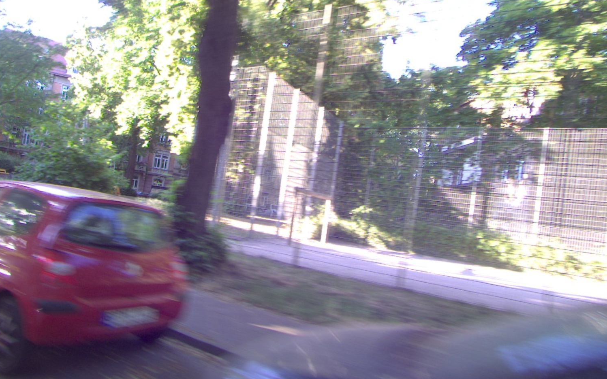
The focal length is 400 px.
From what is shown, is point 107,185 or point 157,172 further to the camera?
point 157,172

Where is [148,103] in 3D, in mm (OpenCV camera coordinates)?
(-10278, -5504, 26142)

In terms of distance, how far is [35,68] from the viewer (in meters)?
13.0

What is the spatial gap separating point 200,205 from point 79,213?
165 inches

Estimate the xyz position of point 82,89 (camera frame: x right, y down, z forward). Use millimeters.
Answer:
(-17451, -7574, 30878)

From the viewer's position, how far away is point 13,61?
38.1ft

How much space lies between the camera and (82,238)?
316 cm

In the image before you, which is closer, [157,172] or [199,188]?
[199,188]

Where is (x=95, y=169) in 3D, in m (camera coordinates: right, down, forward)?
(-7.74, -0.73, 14.46)

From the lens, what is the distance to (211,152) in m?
7.16

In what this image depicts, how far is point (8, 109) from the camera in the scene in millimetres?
13125

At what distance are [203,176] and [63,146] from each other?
9.68 meters

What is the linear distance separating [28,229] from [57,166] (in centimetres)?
1310

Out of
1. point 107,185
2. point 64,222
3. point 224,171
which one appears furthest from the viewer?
point 107,185

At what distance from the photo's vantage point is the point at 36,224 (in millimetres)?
3200

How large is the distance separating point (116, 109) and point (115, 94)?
1.37 m

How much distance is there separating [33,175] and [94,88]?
18830 mm

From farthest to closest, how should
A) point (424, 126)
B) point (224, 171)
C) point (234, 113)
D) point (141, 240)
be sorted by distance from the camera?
point (224, 171) → point (424, 126) → point (234, 113) → point (141, 240)

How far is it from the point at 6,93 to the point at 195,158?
8605 millimetres

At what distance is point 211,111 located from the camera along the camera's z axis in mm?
6887

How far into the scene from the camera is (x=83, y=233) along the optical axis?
3.30 meters

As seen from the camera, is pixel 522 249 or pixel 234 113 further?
pixel 522 249

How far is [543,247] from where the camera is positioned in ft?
57.1
